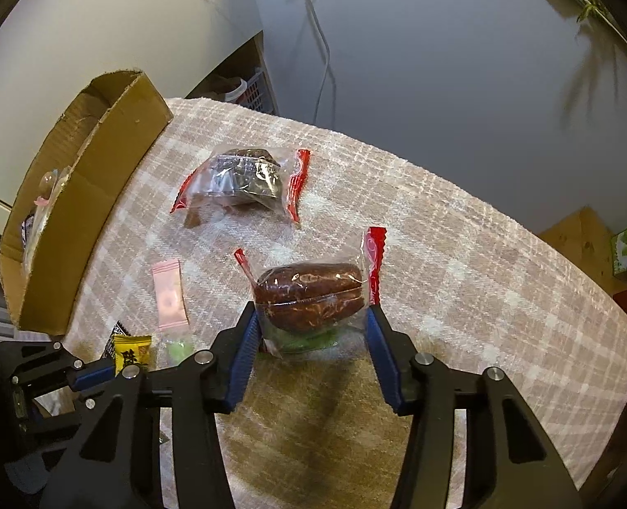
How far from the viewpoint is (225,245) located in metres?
0.153

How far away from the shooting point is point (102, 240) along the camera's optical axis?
0.547 feet

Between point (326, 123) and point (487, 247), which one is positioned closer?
point (487, 247)

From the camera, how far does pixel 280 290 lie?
0.103m

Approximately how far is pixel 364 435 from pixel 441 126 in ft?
2.027

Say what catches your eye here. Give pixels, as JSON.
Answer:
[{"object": "clear red-ended packet", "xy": [309, 300]}]

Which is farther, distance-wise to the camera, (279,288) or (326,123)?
(326,123)

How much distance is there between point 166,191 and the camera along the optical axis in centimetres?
16.9

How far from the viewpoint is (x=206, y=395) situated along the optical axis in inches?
2.41

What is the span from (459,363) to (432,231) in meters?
0.083

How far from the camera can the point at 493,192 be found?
57.6cm

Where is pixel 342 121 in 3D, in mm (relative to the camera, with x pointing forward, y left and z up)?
(661, -86, 385)

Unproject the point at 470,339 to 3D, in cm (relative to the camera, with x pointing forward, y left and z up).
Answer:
(12.5, -9.4, -5.1)

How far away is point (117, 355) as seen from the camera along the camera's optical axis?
0.117 m

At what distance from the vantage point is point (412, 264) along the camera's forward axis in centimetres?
14.0

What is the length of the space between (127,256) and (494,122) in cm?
65.2

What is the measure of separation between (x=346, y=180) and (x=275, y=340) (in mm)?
105

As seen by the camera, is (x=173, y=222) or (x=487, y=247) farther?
(x=173, y=222)
